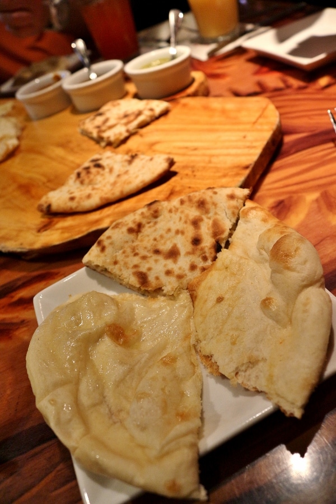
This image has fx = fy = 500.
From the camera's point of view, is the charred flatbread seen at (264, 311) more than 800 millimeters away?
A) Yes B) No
B)
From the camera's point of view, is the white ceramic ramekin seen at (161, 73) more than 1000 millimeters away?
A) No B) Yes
A)
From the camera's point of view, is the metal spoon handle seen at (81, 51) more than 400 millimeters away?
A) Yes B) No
A)
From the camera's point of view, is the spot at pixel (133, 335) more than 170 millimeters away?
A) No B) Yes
B)
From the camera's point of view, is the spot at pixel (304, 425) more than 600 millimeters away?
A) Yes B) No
B)
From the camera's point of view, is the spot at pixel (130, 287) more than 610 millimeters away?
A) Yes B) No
B)
